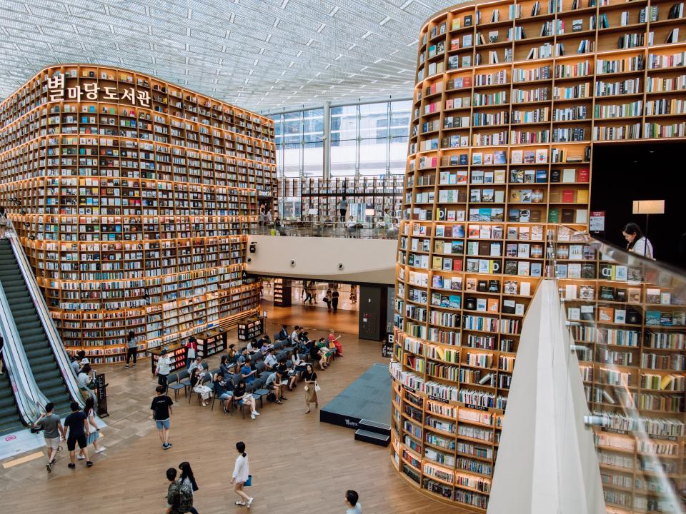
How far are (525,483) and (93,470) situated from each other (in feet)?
23.9

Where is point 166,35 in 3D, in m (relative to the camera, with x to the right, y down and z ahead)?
(-4.86, -6.10, 11.49)

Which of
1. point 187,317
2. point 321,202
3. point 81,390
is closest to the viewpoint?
point 81,390

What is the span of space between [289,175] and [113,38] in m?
11.9

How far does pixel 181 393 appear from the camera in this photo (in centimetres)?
987

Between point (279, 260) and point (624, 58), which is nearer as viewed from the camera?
point (624, 58)

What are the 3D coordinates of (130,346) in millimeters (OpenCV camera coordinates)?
(-5795, 2444, 11376)

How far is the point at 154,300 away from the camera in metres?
12.5

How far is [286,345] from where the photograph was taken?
40.4 ft

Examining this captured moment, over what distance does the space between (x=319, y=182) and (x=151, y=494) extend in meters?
16.0

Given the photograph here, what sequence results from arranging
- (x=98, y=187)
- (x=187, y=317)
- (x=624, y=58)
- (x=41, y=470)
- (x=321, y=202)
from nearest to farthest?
(x=624, y=58) < (x=41, y=470) < (x=98, y=187) < (x=187, y=317) < (x=321, y=202)

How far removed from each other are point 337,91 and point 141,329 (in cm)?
1237

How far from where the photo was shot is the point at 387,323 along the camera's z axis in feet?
48.1

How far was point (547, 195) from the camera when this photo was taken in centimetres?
588

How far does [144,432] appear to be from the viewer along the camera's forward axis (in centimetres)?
790

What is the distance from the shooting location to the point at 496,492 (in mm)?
2541

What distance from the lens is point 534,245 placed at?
19.4 ft

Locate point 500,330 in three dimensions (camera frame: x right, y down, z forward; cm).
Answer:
(227, 107, 609)

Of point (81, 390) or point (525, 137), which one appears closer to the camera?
point (525, 137)

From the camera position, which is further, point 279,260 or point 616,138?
point 279,260

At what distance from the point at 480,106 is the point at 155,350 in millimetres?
9676

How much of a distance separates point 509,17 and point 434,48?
1.11 m

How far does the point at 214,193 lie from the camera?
1449 cm
